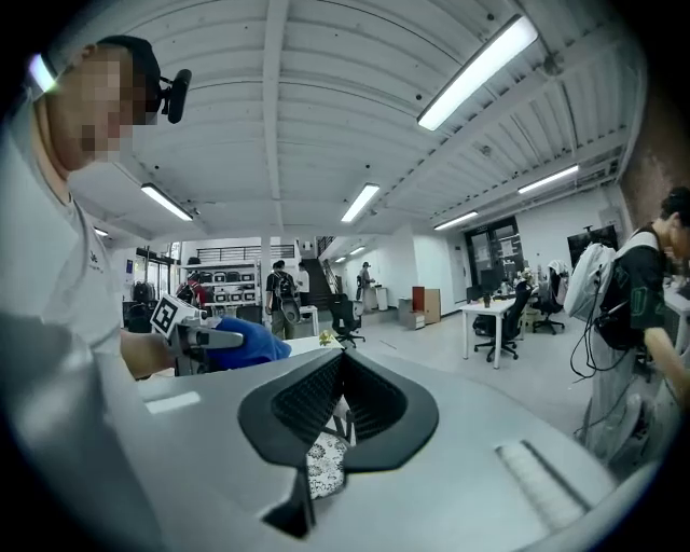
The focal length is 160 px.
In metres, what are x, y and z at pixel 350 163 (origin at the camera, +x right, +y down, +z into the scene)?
(0.072, -1.486, 2.041)

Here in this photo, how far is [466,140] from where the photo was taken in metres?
1.314

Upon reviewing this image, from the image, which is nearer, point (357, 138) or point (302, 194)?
point (357, 138)

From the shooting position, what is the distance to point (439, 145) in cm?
164.5

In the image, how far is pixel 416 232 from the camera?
13.804ft

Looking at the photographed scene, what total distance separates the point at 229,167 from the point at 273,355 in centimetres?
257.5

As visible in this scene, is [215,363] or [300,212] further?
[300,212]

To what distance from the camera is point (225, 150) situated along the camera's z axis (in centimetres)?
142.2

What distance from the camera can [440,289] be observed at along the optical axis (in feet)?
13.959

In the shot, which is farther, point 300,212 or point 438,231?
point 438,231

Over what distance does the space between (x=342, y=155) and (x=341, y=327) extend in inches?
110.84

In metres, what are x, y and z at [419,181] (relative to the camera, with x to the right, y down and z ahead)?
(1.142, -1.362, 2.215)

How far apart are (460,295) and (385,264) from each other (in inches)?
105.26

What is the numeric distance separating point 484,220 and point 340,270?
5077 millimetres

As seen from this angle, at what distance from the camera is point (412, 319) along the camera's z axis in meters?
3.651

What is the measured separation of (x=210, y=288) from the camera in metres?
3.050

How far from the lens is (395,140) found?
5.382ft
